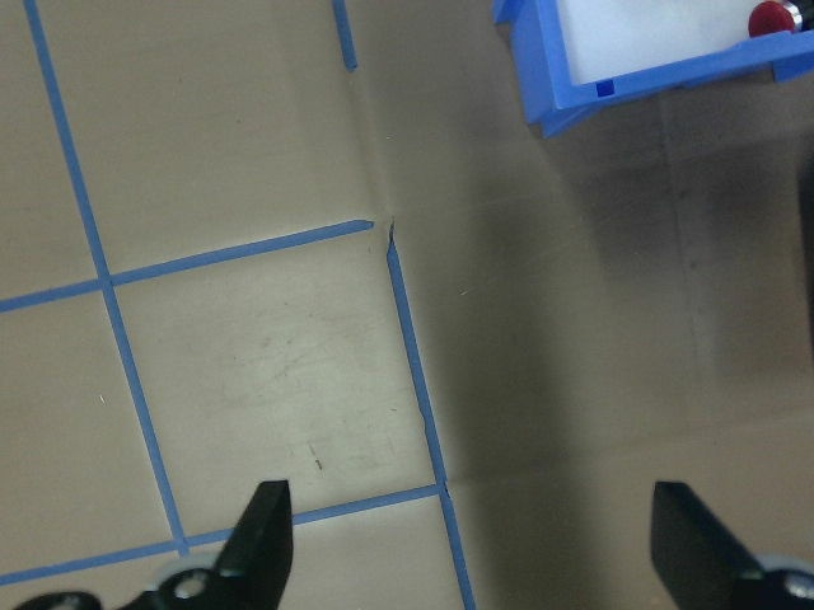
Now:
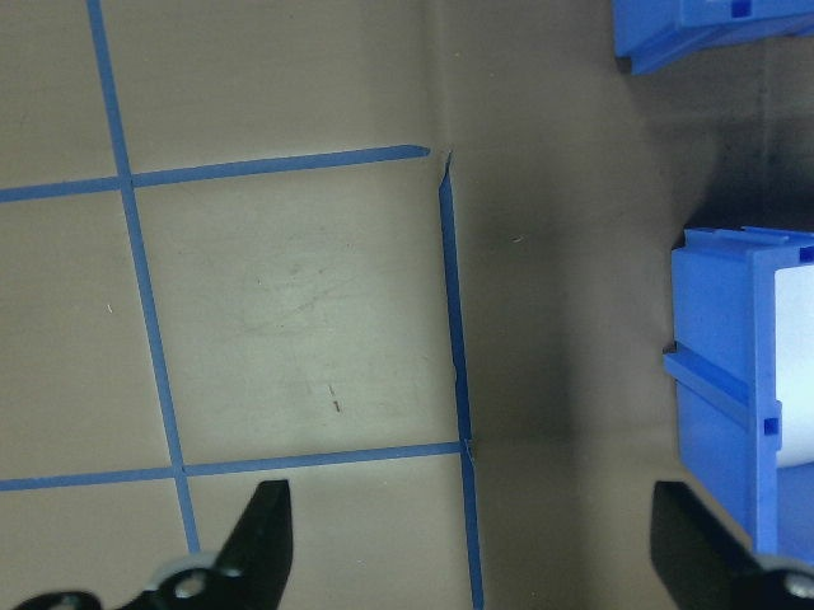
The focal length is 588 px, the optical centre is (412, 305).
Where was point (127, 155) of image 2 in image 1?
[105, 259]
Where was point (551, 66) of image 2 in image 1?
[472, 138]
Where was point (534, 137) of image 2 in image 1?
[466, 201]
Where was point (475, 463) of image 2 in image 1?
[453, 502]
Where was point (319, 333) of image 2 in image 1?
[295, 398]
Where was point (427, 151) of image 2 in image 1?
[372, 224]
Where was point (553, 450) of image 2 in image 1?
[525, 482]
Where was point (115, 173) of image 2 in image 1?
[95, 276]
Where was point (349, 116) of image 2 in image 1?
[298, 201]
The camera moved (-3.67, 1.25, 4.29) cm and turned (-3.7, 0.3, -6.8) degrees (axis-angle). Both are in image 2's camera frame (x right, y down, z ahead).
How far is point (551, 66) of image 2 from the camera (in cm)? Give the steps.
Match in image 1: (472, 138)
Lens distortion: small
Corrected for the turn = (472, 138) rotated by (3.7, -0.3, 6.8) degrees = (492, 105)
Parallax in x = 492 - 551 = -59 px
Pixels from centre = 492 - 412 = 80 px
Depth = (focal length * move right - pixels from centre * move ahead) / parallax = (588 * (-3.67) - 80 * 4.29) / (-59) = (-2157.96 - 343.2) / (-59) = -2501.16 / (-59) = 42.4 cm
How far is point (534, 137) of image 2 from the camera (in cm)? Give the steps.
Match in image 1: (466, 201)
Lens distortion: small
Corrected for the turn = (466, 201) rotated by (3.7, -0.3, 6.8) degrees = (478, 169)
Parallax in x = 478 - 534 = -56 px
Pixels from centre = 478 - 412 = 66 px
Depth = (focal length * move right - pixels from centre * move ahead) / parallax = (588 * (-3.67) - 66 * 4.29) / (-56) = (-2157.96 - 283.14) / (-56) = -2441.1 / (-56) = 43.6 cm
